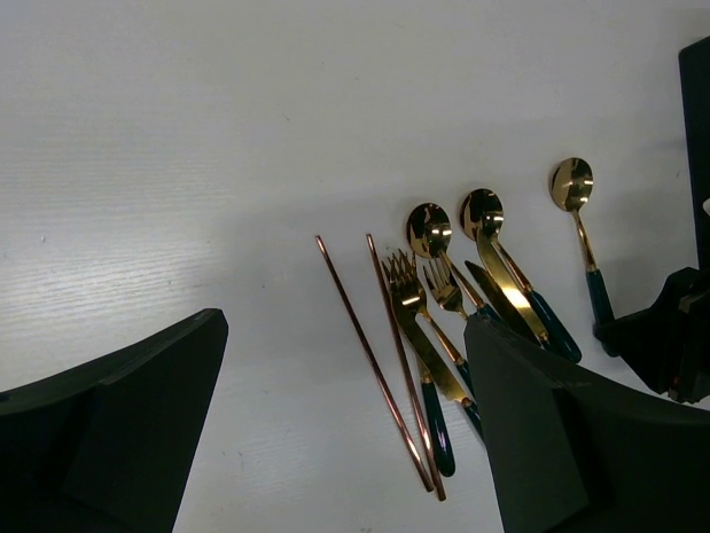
**Checking: how far is the spot at pixel 263,477 from my camera right now in cm? Round it.**
33

**Which one is more distant from the lens: the spot at pixel 459,375 or the spot at pixel 100,318?**
spot at pixel 459,375

**Next, the distance between the spot at pixel 360,498 and the spot at pixel 459,375. Measure in cm. Round it.**
13

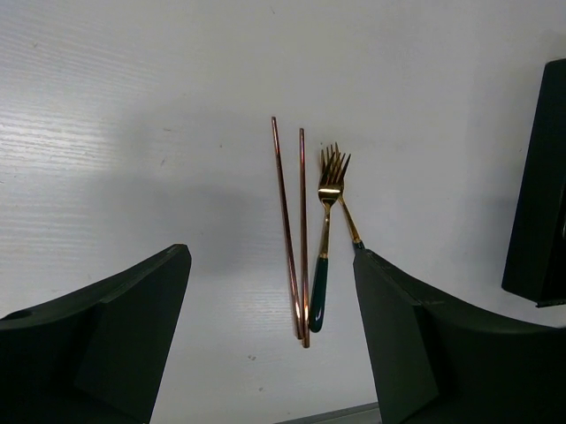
**Checking: how far is the spot at pixel 461,188 from my camera right now in cm? Round it.**
43

**Which one is more distant from the lens: the spot at pixel 478,44 or the spot at pixel 266,130?**
spot at pixel 478,44

**Next, the distance between the spot at pixel 102,15 and the spot at pixel 478,44. Measure in cm. Round it.**
39

